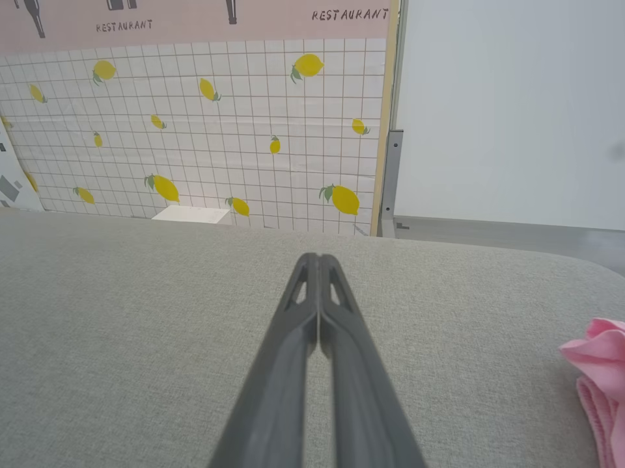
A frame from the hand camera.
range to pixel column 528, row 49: 803 millimetres
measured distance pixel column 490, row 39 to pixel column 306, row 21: 469 millimetres
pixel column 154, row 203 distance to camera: 1091 millimetres
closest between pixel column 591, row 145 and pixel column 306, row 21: pixel column 306, row 21
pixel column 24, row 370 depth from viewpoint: 253 millimetres
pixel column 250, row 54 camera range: 801 millimetres
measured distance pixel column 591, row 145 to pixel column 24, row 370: 1243 millimetres
